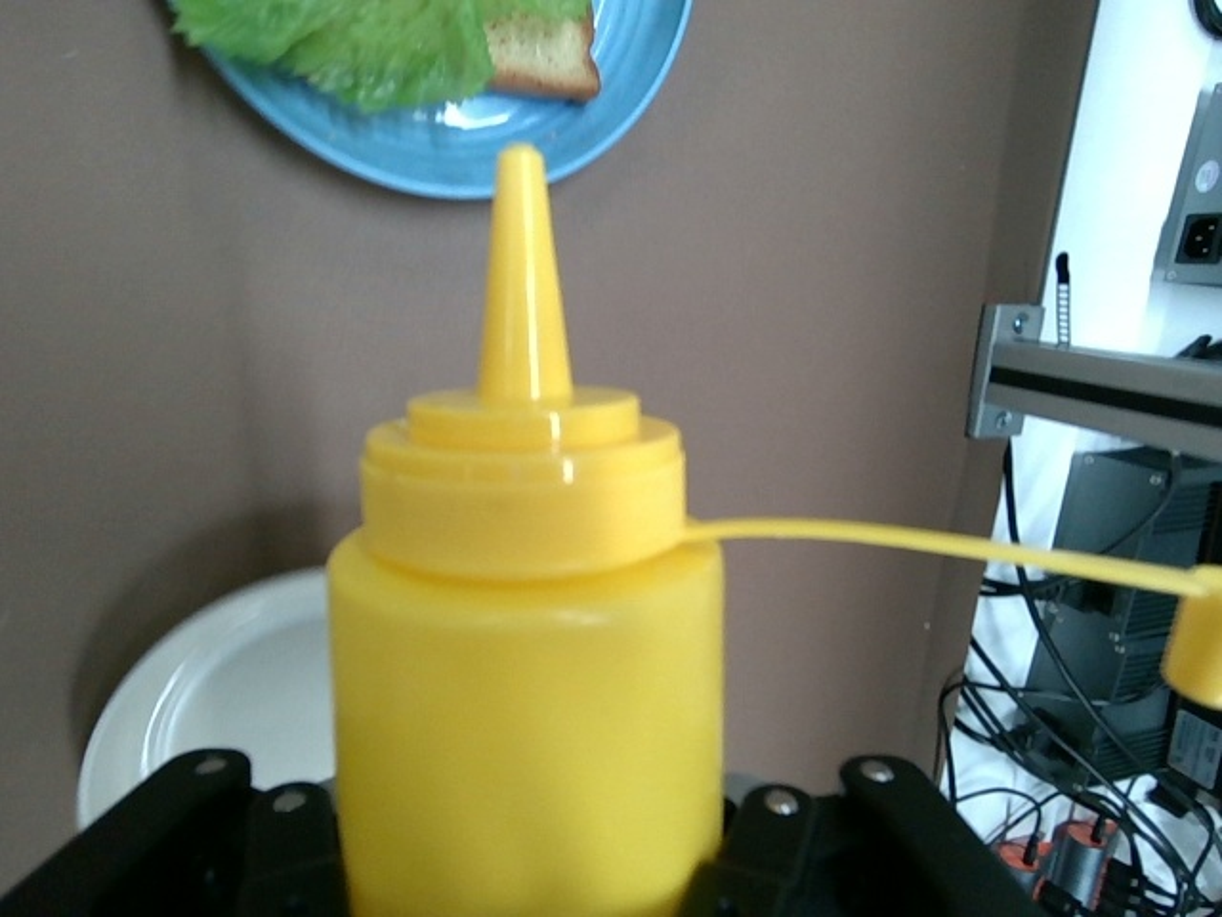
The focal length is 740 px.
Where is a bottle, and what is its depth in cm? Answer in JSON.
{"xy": [527, 606], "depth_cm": 8.1}
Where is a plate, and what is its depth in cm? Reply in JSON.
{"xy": [434, 151], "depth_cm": 29.1}
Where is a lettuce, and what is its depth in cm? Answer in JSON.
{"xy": [384, 56], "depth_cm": 26.2}
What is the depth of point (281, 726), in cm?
33.2
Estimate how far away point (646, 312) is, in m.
0.357
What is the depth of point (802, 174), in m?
0.372
